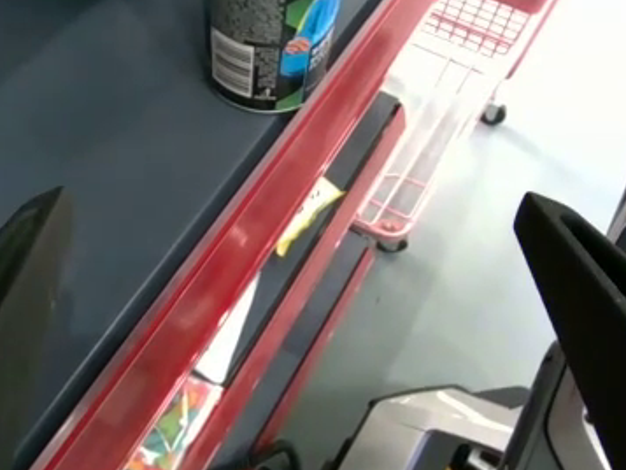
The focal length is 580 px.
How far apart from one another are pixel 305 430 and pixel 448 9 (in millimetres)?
803

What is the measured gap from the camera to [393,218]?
1.288 metres

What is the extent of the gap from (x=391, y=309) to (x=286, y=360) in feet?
1.090

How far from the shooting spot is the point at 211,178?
0.919 ft

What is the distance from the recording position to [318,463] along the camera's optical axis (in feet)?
3.688

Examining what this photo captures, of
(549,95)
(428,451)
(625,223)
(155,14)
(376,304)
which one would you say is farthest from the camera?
(549,95)

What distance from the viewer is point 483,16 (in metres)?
0.827

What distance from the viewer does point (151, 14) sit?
33.3cm

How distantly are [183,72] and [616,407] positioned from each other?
0.271 m

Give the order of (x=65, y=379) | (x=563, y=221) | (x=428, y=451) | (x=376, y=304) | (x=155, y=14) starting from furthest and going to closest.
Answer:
(x=376, y=304) → (x=428, y=451) → (x=155, y=14) → (x=65, y=379) → (x=563, y=221)

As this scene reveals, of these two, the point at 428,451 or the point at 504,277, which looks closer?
the point at 428,451

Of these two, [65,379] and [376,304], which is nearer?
[65,379]

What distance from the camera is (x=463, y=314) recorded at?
4.431 ft

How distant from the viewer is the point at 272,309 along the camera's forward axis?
70.5 centimetres

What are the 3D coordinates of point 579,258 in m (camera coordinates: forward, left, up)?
(0.113, -0.049, -0.004)

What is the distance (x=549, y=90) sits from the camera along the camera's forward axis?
173.3cm

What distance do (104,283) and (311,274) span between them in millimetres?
522

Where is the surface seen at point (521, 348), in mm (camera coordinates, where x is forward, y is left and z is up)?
(1342, -462, -254)

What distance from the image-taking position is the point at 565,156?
5.320 feet

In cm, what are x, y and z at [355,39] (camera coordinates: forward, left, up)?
(34.1, -2.4, 11.5)

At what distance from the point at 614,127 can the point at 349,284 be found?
100.6cm

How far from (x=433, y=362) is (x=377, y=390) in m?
0.147

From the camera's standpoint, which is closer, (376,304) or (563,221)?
(563,221)
